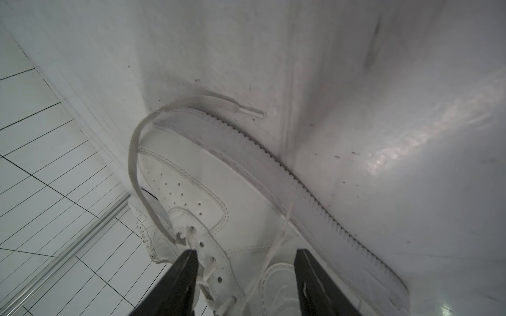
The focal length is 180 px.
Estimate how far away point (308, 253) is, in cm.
8.8
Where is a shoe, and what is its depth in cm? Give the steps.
Location: (225, 192)
Edges: (205, 298), (303, 186)
Size in pixels = √((303 - 205)² + (298 - 186)²) = 149 px
Actual size ≈ 10.7 cm
Distance from the camera = focal length · actual size / size in pixels = 180 · 10.7 / 149 = 12.9 cm
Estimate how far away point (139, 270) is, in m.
0.714
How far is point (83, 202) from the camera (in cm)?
61.1
